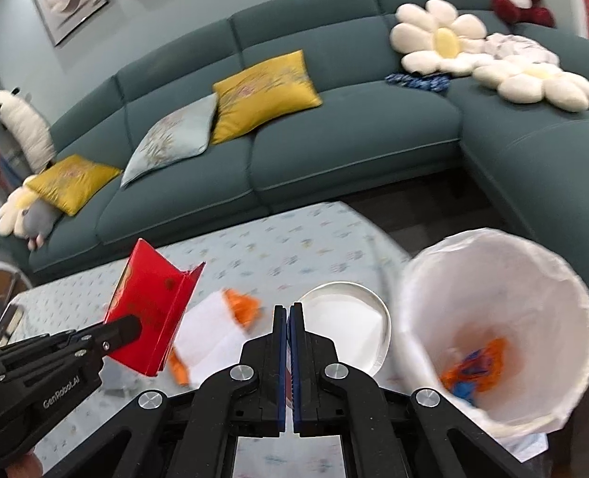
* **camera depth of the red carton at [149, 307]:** 7 inches.
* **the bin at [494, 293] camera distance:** 14 inches.
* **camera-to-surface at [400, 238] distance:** 39 inches.
